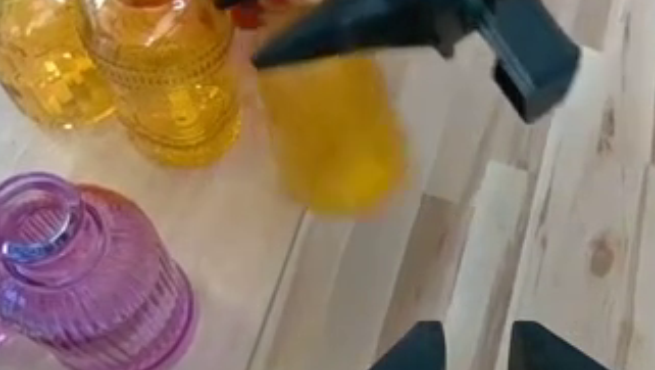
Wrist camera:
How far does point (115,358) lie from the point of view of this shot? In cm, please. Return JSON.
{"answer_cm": 27.6}
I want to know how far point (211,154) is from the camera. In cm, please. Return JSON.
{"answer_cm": 36.1}
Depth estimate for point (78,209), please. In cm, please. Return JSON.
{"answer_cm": 23.4}
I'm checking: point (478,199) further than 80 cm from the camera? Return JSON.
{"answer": false}
